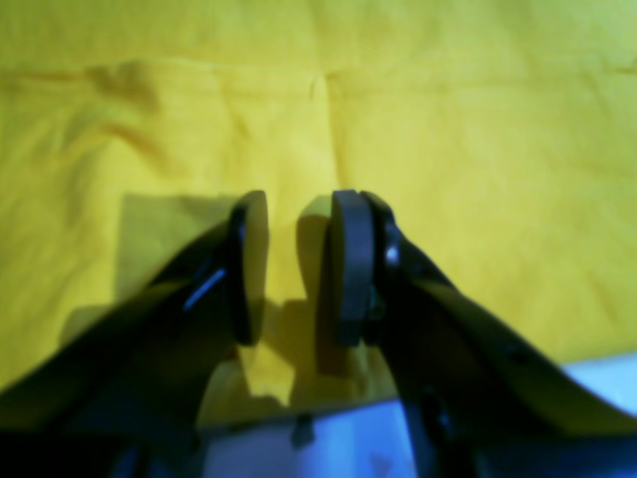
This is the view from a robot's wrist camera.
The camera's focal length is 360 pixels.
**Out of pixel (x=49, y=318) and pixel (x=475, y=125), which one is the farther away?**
pixel (x=475, y=125)

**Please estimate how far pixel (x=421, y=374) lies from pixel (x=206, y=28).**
149 mm

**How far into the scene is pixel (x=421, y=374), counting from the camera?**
80 mm

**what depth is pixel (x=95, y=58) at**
139 mm

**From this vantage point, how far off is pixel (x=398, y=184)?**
133 mm

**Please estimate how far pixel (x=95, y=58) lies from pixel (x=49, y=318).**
100 mm

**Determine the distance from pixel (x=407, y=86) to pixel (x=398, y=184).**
41 mm

